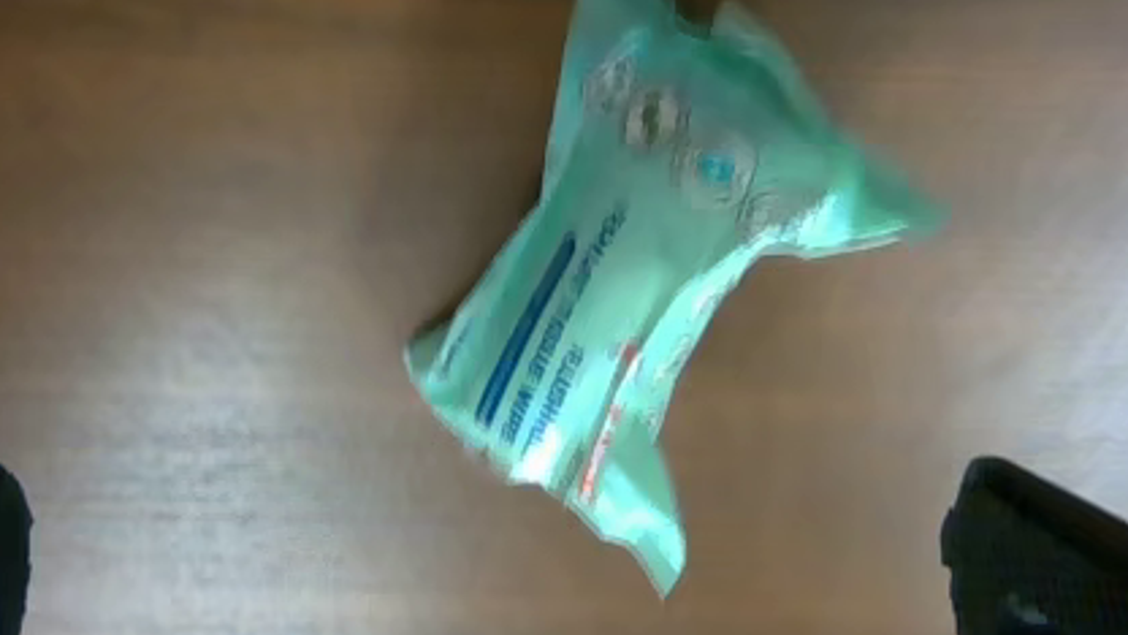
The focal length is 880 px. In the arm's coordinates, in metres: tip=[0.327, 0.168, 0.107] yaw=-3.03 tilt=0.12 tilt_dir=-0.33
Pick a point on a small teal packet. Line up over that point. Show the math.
Small teal packet: at (709, 175)
Where the gripper would land: (561, 212)
Offset right in the picture ≈ 0.026 m
Offset up in the picture ≈ 0.012 m
Picture right, in the arm's axes = (cos(yaw), sin(yaw)) = (cos(-3.03), sin(-3.03)) = (-0.994, -0.111)
Picture up, in the arm's axes = (-sin(yaw), cos(yaw)) = (0.111, -0.994)
Move = offset right × picture right + offset up × picture up = 0.026 × (-0.994, -0.111) + 0.012 × (0.111, -0.994) = (-0.025, -0.015) m
Goal = tip + move = (0.327, 0.168) + (-0.025, -0.015) = (0.302, 0.153) m
Length of the move = √((-0.025)² + (-0.015)²) = 0.029 m
Already lined up (within 0.02 m)? 0.029 ≥ 0.02, so no
